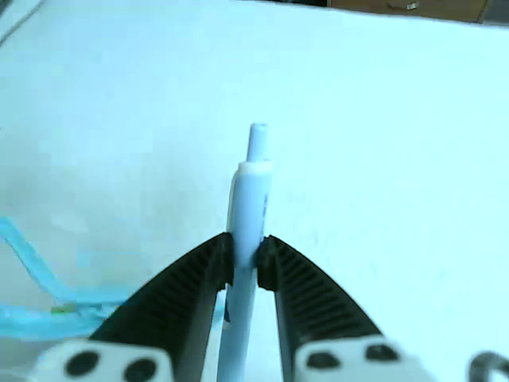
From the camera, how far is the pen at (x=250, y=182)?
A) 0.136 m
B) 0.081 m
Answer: A)
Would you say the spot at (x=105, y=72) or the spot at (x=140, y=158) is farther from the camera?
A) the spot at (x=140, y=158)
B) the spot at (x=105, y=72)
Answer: B)
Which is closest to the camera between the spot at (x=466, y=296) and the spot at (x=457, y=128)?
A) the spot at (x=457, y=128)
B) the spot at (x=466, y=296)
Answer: B)
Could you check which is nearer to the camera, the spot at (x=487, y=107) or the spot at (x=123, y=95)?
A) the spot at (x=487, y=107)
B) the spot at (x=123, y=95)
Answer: A)
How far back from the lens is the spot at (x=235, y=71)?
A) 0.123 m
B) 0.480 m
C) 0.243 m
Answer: B)
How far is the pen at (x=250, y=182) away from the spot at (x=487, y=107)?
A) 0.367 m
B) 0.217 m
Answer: A)
